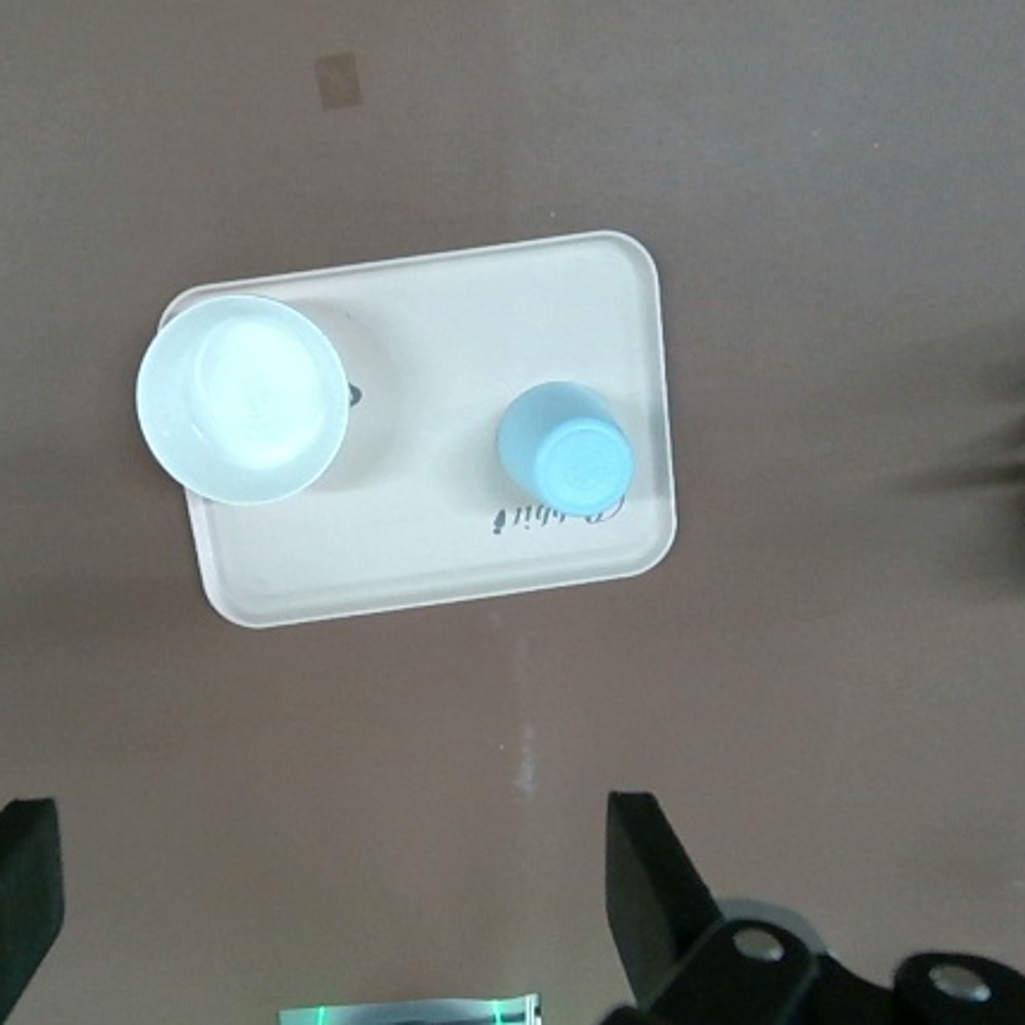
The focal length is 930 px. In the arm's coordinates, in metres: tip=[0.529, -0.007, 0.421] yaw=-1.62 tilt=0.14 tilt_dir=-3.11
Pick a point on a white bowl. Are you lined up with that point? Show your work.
White bowl: at (241, 404)
Spot straight below the gripper: (370, 406)
Offset right in the image ≈ -0.077 m
Offset up in the image ≈ 0.007 m
Image right, in the arm's axes = (cos(yaw), sin(yaw)) = (cos(-1.62), sin(-1.62)) = (-0.049, -0.999)
Image up, in the arm's axes = (-sin(yaw), cos(yaw)) = (0.999, -0.049)
Move = offset right × image right + offset up × image up = -0.077 × (-0.049, -0.999) + 0.007 × (0.999, -0.049) = (0.011, 0.077) m
Goal = tip + move = (0.529, -0.007) + (0.011, 0.077) = (0.540, 0.070) m
Distance to move = √(0.011² + 0.077²) = 0.078 m
Lined up (within 0.02 m)? 0.078 ≥ 0.02, so no
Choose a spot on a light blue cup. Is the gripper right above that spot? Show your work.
Light blue cup: at (566, 451)
Spot straight below the gripper: (370, 406)
Offset right in the image ≈ 0.106 m
Offset up in the image ≈ -0.012 m
Image right, in the arm's axes = (cos(yaw), sin(yaw)) = (cos(-1.62), sin(-1.62)) = (-0.049, -0.999)
Image up, in the arm's axes = (-sin(yaw), cos(yaw)) = (0.999, -0.049)
Move = offset right × image right + offset up × image up = 0.106 × (-0.049, -0.999) + (-0.012) × (0.999, -0.049) = (-0.017, -0.105) m
Goal = tip + move = (0.529, -0.007) + (-0.017, -0.105) = (0.512, -0.112) m
Distance to move = √((-0.017)² + (-0.105)²) = 0.106 m
Lined up (within 0.02 m)? 0.106 ≥ 0.02, so no
